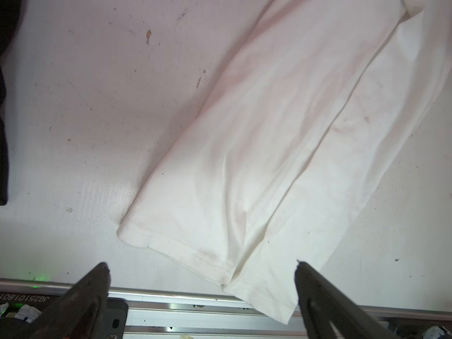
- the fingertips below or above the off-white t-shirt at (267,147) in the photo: below
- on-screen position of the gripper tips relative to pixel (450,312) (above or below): above
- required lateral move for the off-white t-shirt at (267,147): right
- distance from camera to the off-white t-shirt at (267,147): 8.2 in
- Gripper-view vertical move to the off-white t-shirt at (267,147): up
